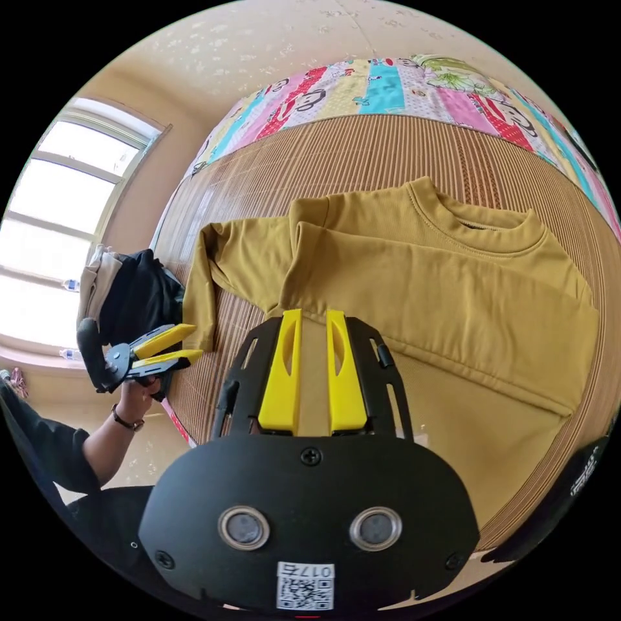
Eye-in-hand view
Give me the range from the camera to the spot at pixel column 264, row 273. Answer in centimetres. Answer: Somewhere near 26.2cm.
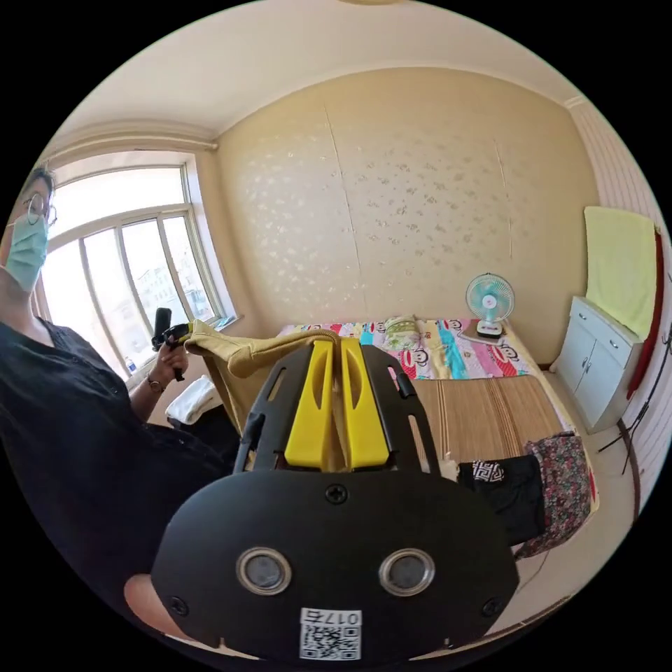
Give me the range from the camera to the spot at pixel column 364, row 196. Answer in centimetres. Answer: Somewhere near 132.2cm.
